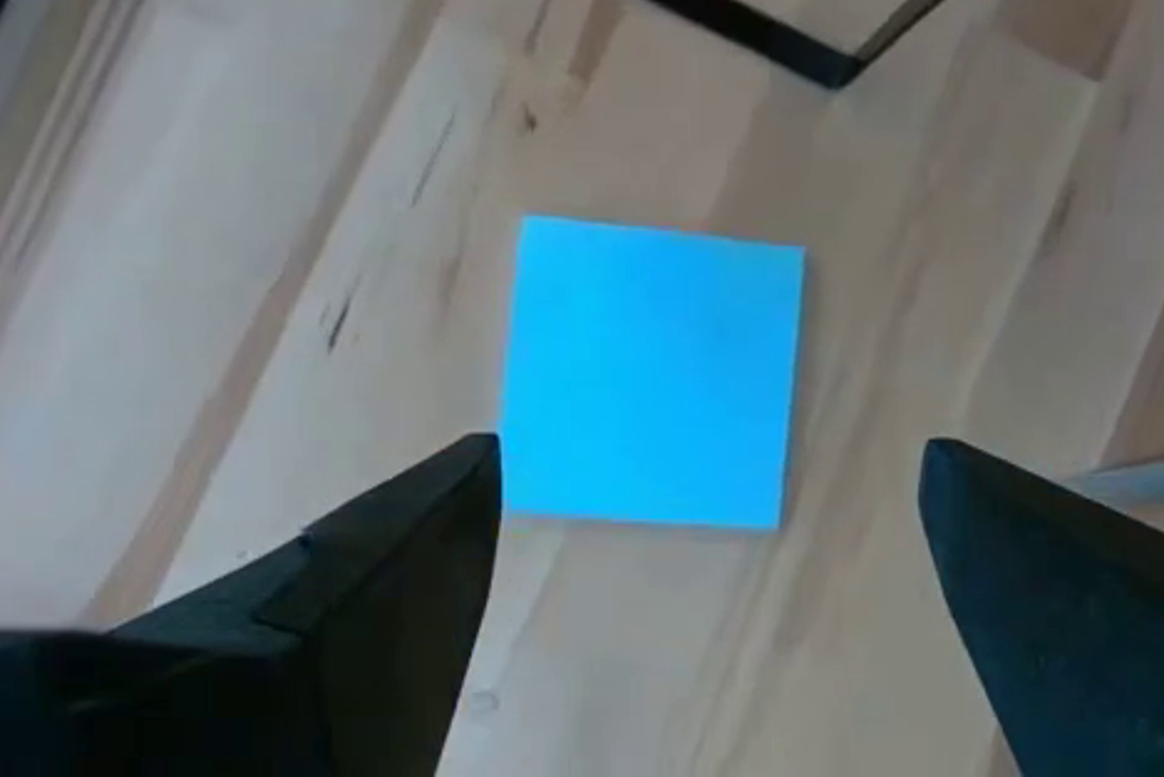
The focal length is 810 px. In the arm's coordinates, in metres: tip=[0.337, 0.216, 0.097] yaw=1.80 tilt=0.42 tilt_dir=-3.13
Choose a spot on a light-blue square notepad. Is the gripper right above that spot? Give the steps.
Light-blue square notepad: pixel (651, 371)
Spot straight below the gripper: (656, 432)
Error right in the image ~ -0.001 m
Error up in the image ~ 0.017 m
Image right, in the arm's axes = (cos(yaw), sin(yaw)) = (cos(1.80), sin(1.80)) = (-0.227, 0.974)
Image up, in the arm's axes = (-sin(yaw), cos(yaw)) = (-0.974, -0.227)
Move = error right * image right + error up * image up = -0.001 * (-0.227, 0.974) + 0.017 * (-0.974, -0.227) = (-0.016, -0.005) m
Target = tip + move = (0.337, 0.216) + (-0.016, -0.005) = (0.321, 0.211) m
Distance to move = sqrt((-0.016)**2 + (-0.005)**2) = 0.017 m
Lined up (within 0.02 m)? 0.017 < 0.02, so yes
